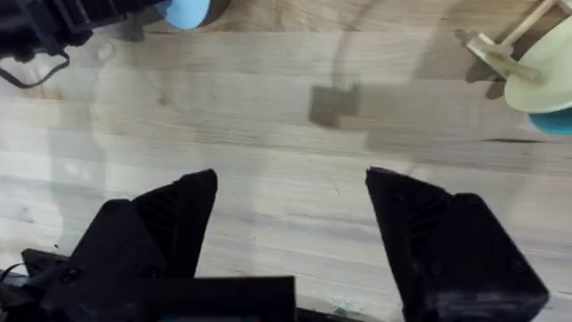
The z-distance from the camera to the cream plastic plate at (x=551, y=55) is 10.4 inches.
